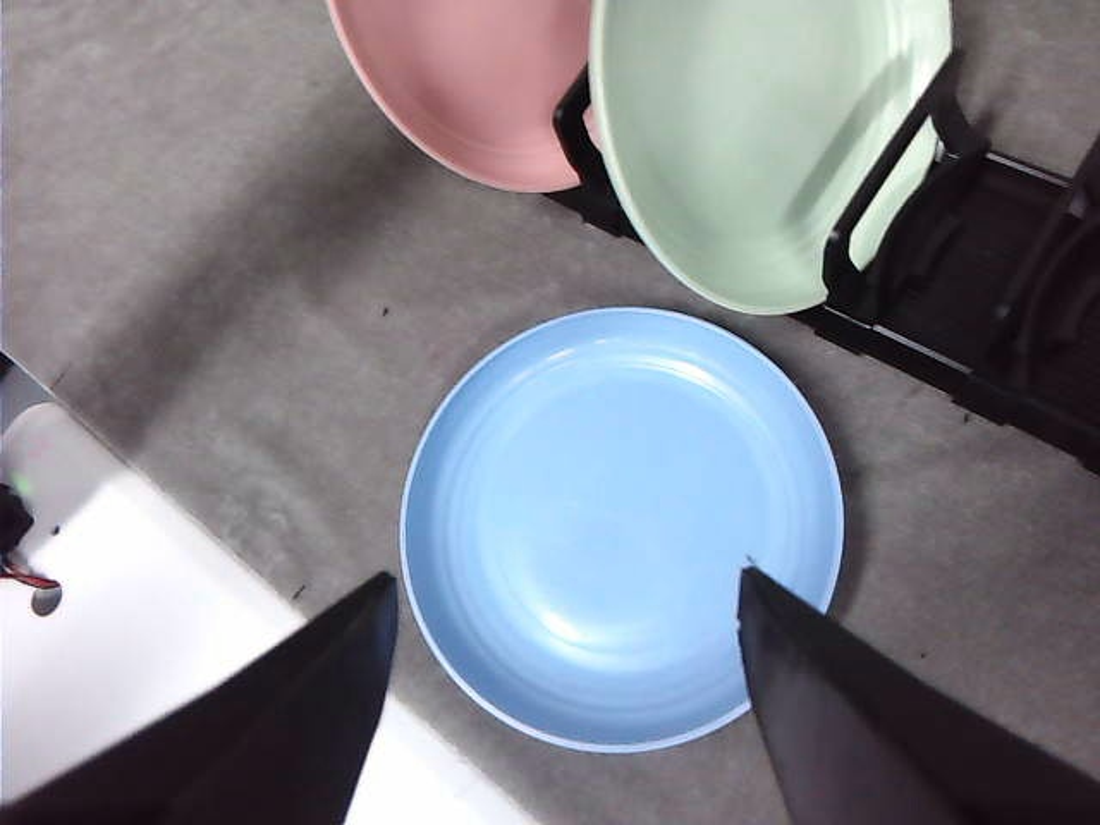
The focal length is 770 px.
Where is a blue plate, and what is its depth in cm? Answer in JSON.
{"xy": [624, 456], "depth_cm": 37.4}
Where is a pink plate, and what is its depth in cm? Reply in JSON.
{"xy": [471, 76], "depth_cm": 38.9}
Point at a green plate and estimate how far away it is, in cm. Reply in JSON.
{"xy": [746, 116], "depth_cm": 33.9}
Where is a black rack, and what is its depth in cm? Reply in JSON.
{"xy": [975, 299], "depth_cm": 35.9}
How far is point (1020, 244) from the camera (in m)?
0.36
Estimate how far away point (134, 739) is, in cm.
7.7
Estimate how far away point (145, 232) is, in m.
0.50
